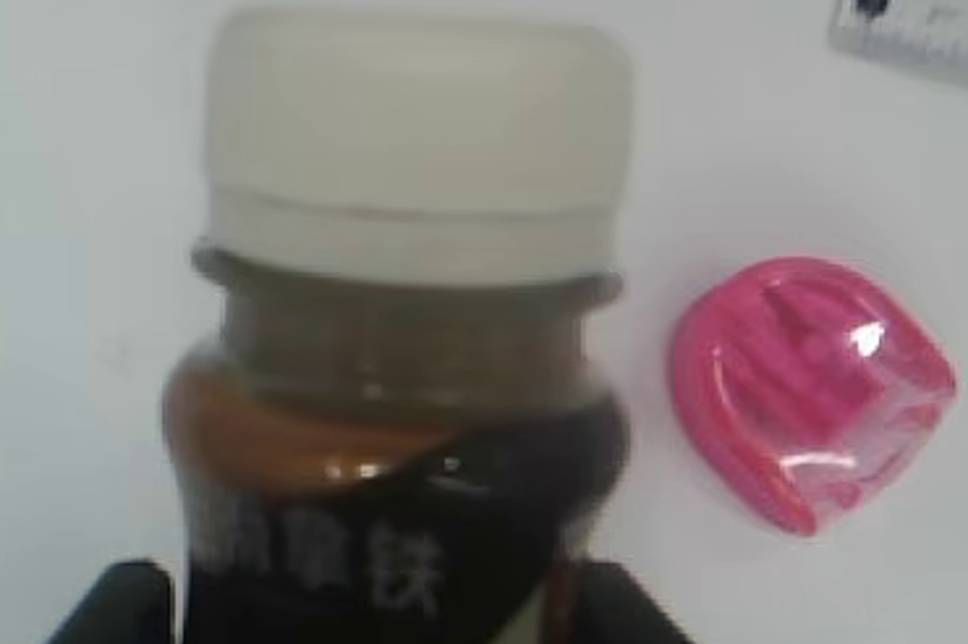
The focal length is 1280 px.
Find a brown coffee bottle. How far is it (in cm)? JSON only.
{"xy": [406, 493], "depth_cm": 9.1}
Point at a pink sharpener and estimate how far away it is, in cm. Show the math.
Location: (812, 391)
Edge pixels: (709, 291), (894, 476)
Span in the image = √((894 - 709)² + (476 - 291)²) = 262 px
True span ≈ 4.1 cm
Distance = focal length · true span / span in the image = 1280 · 4.1 / 262 = 20.0 cm
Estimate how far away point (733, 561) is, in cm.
21.6
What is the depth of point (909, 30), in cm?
22.7
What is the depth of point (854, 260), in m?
0.223
